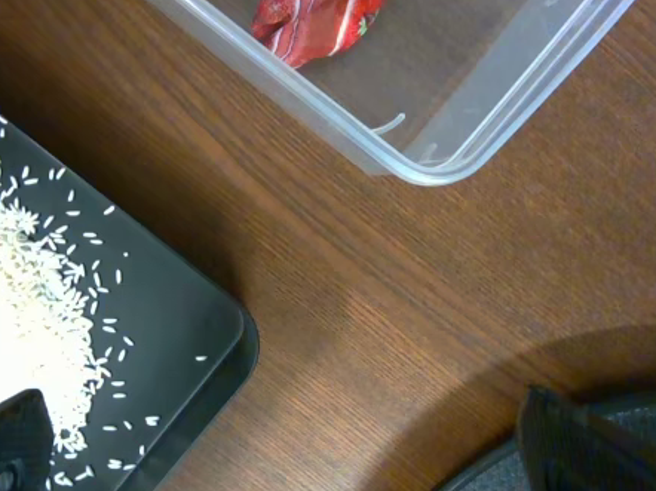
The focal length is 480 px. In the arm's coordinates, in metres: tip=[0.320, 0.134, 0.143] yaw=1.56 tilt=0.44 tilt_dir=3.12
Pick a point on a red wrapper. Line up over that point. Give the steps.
Red wrapper: pixel (318, 11)
Where the gripper would land: (285, 303)
Gap right in the image ≈ 0.014 m
Gap up in the image ≈ 0.136 m
Image right, in the arm's axes = (cos(yaw), sin(yaw)) = (cos(1.56), sin(1.56)) = (0.011, 1.000)
Image up, in the arm's axes = (-sin(yaw), cos(yaw)) = (-1.000, 0.011)
Move = gap right · image right + gap up · image up = 0.014 · (0.011, 1.000) + 0.136 · (-1.000, 0.011) = (-0.136, 0.015) m
Goal = tip + move = (0.320, 0.134) + (-0.136, 0.015) = (0.184, 0.149) m
Distance to move = √((-0.136)² + 0.015²) = 0.137 m
Lined up to begin with (within 0.02 m)? 0.137 ≥ 0.02, so no
